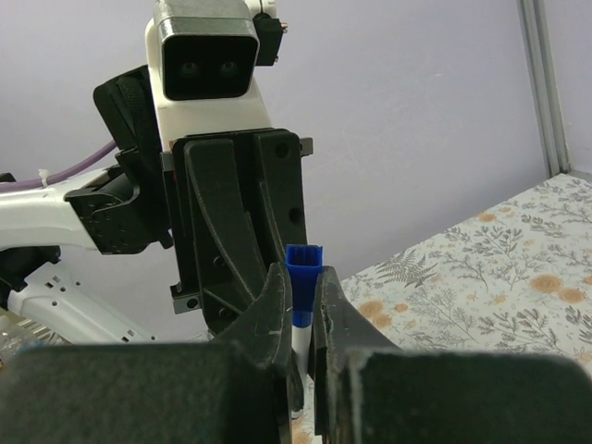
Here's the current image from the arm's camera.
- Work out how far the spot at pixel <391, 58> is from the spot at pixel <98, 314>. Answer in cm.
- around 61.0 cm
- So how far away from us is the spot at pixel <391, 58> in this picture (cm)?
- around 70.5 cm
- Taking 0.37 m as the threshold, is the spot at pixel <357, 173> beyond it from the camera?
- yes
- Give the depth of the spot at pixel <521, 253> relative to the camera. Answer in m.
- around 0.626 m
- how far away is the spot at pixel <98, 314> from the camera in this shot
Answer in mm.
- around 465 mm
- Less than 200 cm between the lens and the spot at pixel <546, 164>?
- yes
